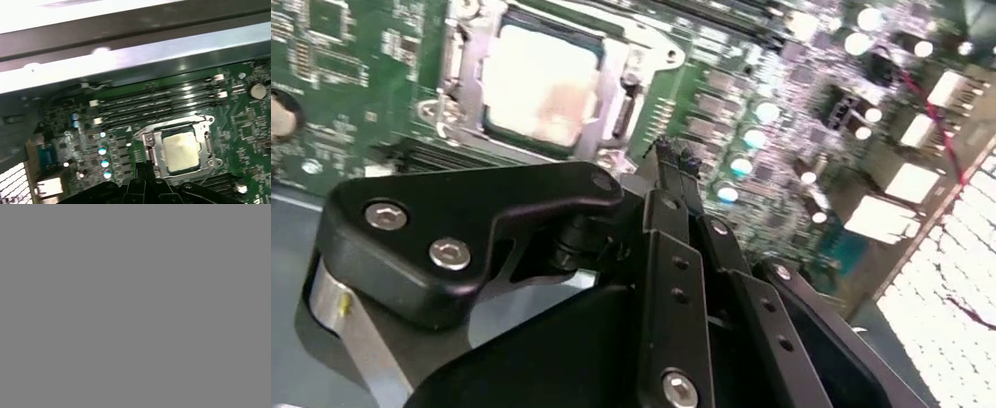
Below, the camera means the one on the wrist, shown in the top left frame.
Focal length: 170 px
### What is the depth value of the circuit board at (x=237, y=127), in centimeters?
21.4

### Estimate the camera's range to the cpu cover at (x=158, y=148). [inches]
7.9

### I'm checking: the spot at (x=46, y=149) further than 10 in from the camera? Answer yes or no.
no

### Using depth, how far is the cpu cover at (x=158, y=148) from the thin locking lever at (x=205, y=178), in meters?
0.073

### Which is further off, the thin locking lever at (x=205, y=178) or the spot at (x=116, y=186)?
thin locking lever at (x=205, y=178)

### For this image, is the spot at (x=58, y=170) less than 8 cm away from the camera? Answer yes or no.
no

